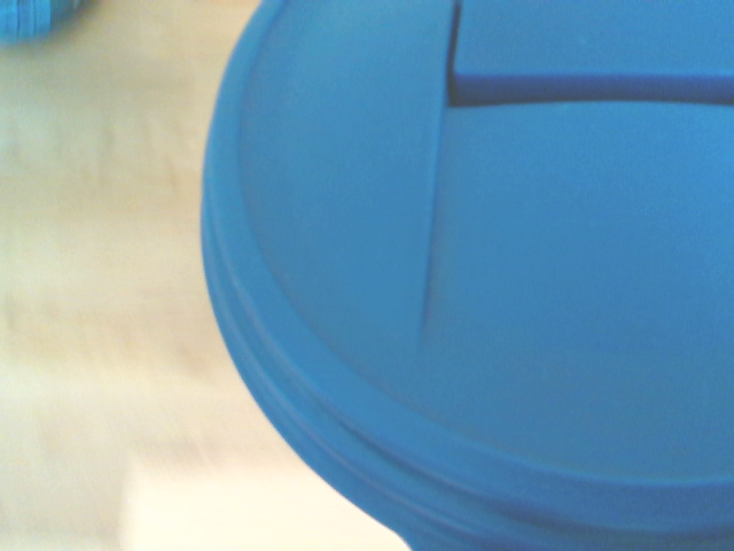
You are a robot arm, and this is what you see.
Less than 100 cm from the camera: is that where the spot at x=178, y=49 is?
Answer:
Yes.
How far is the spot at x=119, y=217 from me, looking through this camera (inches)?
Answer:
The spot at x=119, y=217 sits about 20.0 in away.
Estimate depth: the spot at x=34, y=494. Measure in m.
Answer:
Its depth is about 0.440 m.
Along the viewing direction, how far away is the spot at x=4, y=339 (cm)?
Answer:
The depth is 47.9 cm.
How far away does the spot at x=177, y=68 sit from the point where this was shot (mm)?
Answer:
Approximately 556 mm.
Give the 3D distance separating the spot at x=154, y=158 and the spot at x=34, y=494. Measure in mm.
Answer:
~244 mm
